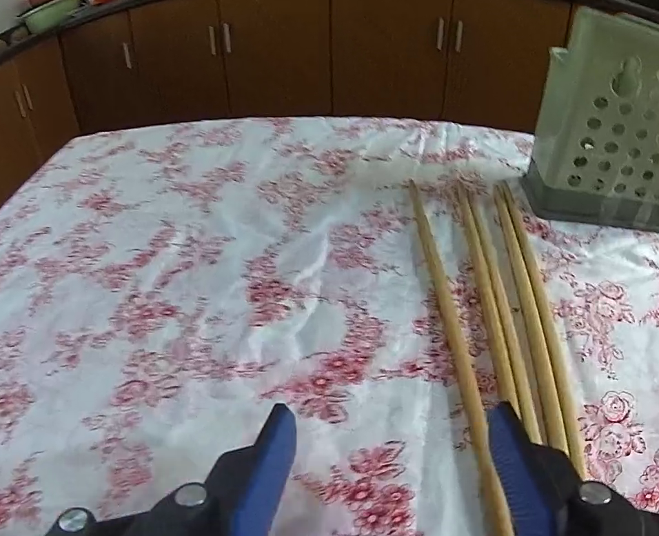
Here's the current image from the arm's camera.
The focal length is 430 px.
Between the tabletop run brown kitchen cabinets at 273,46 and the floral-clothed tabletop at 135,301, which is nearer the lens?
Looks like the floral-clothed tabletop.
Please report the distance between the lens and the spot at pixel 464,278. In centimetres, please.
It's roughly 21.8 centimetres from the lens.
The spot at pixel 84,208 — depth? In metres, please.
Approximately 0.303 metres.
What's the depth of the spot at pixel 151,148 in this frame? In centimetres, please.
Roughly 37.1 centimetres from the viewpoint.
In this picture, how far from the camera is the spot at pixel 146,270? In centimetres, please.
Depth: 23.8 centimetres.
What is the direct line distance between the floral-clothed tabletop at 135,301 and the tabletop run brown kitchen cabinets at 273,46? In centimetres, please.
Best guess: 131.4 centimetres.
